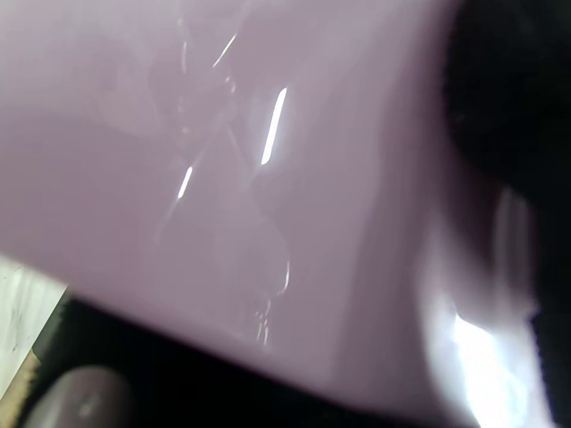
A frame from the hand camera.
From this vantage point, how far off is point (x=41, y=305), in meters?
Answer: Maybe 0.420 meters.
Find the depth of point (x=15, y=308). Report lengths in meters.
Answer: Depth: 0.338 meters.
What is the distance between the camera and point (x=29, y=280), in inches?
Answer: Maybe 13.0 inches.
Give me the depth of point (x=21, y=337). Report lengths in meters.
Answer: Depth: 0.408 meters.
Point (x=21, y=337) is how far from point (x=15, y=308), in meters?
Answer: About 0.108 meters apart.
